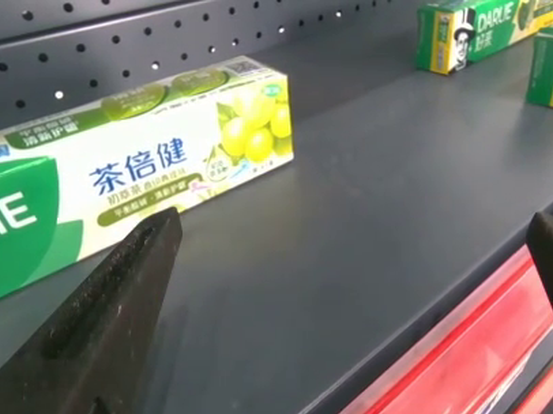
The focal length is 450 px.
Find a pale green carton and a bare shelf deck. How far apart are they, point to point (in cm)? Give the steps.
Pale green carton: pixel (87, 177), depth ≈ 19.4 cm
Bare shelf deck: pixel (360, 258), depth ≈ 20.4 cm
Offset across the image ≈ 12.4 cm
Depth offset = 20.4 - 19.4 = 1.0 cm
Total distance = √(offset across the image² + depth offset²) = √(12.4² + 1.0²) = 12.4 cm
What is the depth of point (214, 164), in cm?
23.0
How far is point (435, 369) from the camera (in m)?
0.17
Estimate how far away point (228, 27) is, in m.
0.37
